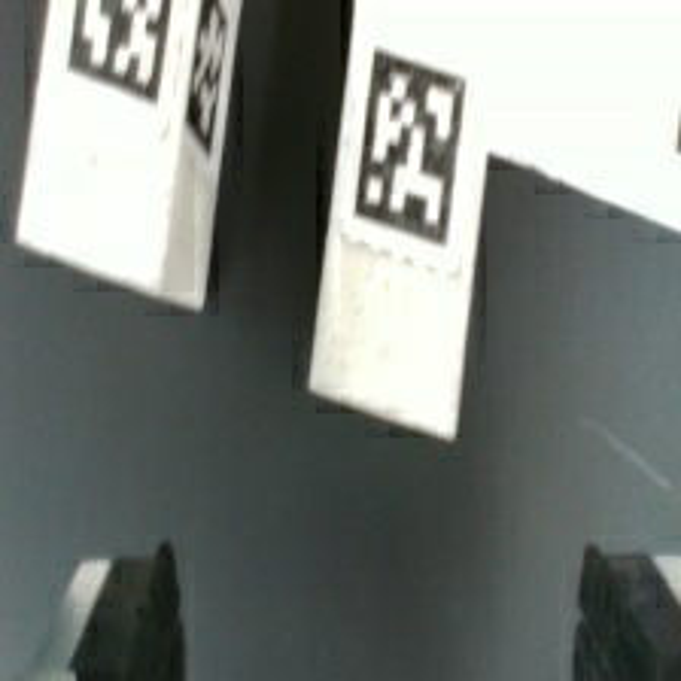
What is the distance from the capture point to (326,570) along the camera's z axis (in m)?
0.127

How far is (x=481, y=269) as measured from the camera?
0.424 feet

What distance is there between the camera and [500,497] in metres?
0.128

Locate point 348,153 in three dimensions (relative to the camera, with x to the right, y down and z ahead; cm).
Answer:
(0.1, -2.1, 10.0)

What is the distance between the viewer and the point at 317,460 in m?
0.127

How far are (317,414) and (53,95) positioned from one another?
0.237 ft

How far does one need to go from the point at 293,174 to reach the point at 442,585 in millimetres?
73

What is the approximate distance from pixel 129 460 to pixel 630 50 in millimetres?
148

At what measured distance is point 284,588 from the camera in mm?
126

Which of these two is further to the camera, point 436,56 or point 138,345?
point 138,345

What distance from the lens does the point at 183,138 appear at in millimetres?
103

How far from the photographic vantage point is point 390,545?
0.417 feet

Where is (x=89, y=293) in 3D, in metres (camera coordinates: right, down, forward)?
(-0.068, -0.006, 0.128)

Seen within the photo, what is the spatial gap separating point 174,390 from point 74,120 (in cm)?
4.5

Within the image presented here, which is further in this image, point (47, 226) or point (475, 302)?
point (475, 302)

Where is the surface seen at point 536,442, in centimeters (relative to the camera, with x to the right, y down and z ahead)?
(5.1, 1.6, 12.8)

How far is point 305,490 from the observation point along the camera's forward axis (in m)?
0.127

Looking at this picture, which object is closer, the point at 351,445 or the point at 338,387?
the point at 338,387

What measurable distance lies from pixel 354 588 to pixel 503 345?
0.054m

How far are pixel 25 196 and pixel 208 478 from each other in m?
0.055

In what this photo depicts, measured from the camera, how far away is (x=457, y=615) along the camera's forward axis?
0.415 ft
